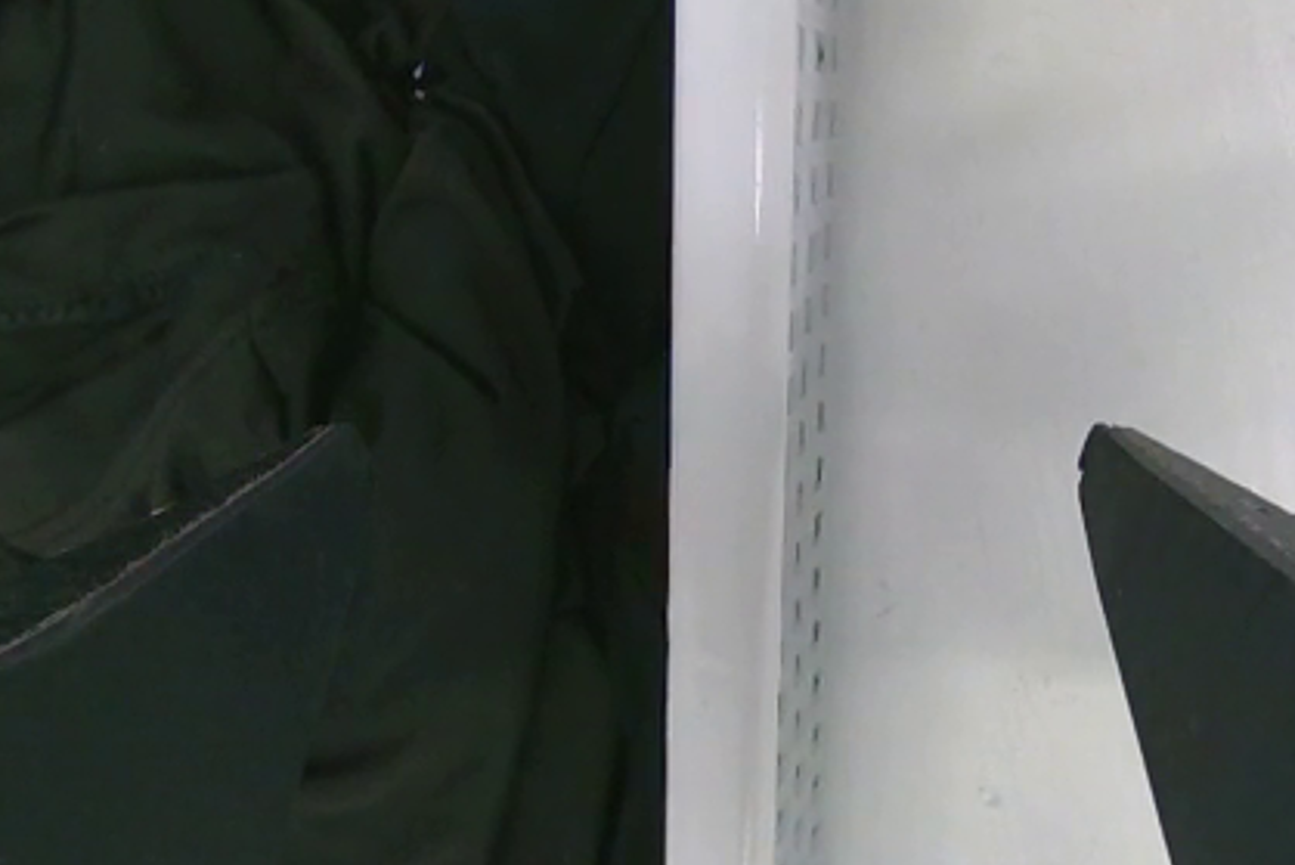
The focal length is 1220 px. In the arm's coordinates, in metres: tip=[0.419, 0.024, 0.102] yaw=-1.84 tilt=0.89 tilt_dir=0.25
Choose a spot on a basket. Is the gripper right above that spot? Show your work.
Basket: at (732, 17)
Going straight down, the gripper lands at: (972, 347)
Offset right in the picture: about 0.012 m (measured parallel to the ground, though from here the point appears left of the landing spot)
Offset up in the picture: about 0.050 m
Picture right, in the arm's axes = (cos(yaw), sin(yaw)) = (cos(-1.84), sin(-1.84)) = (-0.266, -0.964)
Picture up, in the arm's axes = (-sin(yaw), cos(yaw)) = (0.964, -0.266)
Move = offset right * picture right + offset up * picture up = 0.012 * (-0.266, -0.964) + 0.050 * (0.964, -0.266) = (0.045, -0.025) m
Target = tip + move = (0.419, 0.024) + (0.045, -0.025) = (0.464, -0.001) m
Distance to move = sqrt(0.045^2 + (-0.025)^2) = 0.051 m
Lined up (within 0.02 m)? 0.051 >= 0.02, so no
